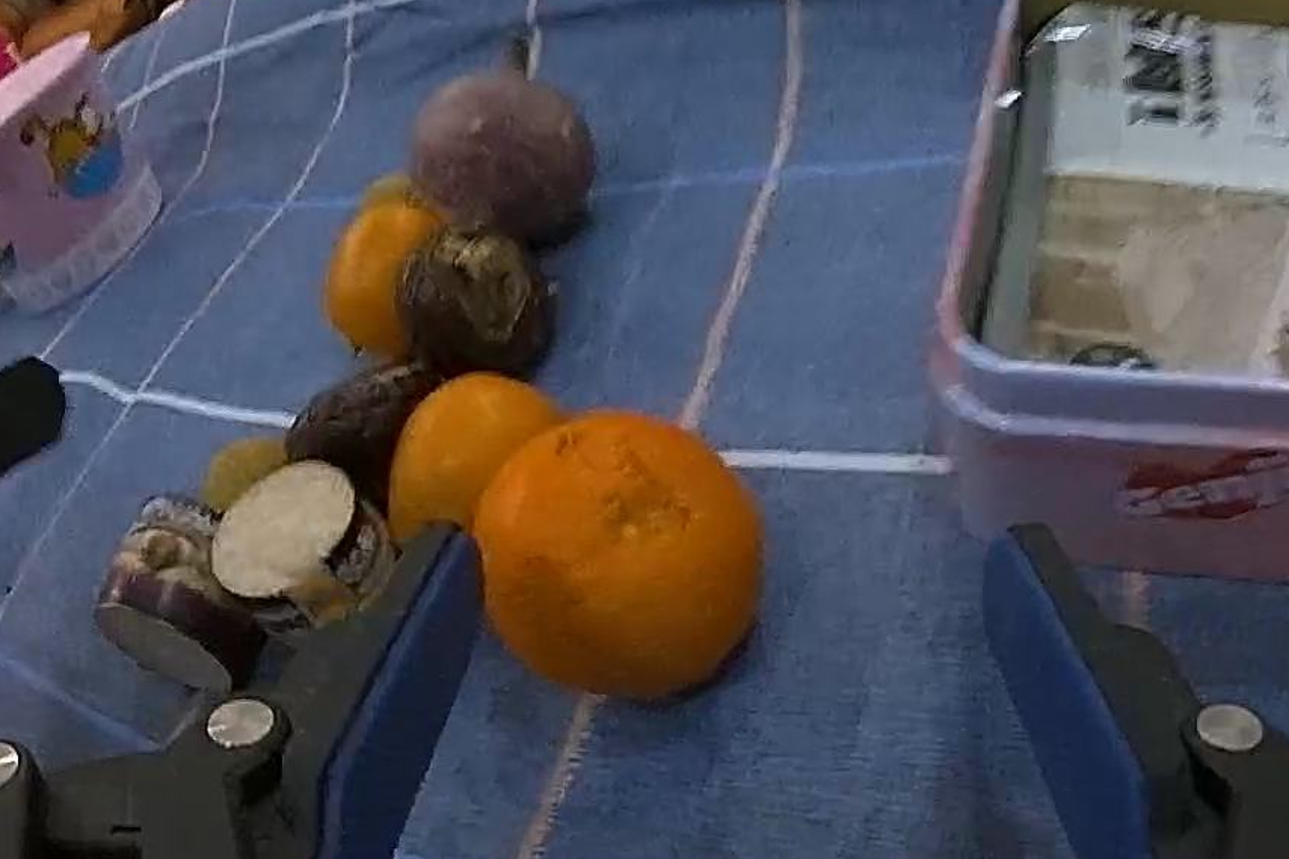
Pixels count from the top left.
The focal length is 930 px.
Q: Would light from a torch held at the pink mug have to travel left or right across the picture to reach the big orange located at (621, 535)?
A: right
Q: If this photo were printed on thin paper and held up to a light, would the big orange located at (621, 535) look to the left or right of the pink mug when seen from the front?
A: right
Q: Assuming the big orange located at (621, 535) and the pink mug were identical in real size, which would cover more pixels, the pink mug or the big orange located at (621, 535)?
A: the big orange
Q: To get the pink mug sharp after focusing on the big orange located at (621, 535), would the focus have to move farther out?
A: yes
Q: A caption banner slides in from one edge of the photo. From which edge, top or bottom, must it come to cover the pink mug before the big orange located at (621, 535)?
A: top
